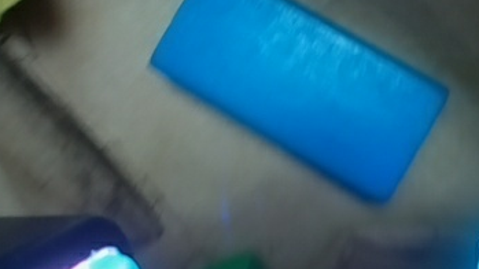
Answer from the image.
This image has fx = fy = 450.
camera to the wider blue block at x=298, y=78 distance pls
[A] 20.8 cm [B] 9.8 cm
B
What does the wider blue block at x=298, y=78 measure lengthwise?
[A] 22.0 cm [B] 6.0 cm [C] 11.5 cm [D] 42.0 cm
B
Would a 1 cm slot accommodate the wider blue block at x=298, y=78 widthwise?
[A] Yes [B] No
B
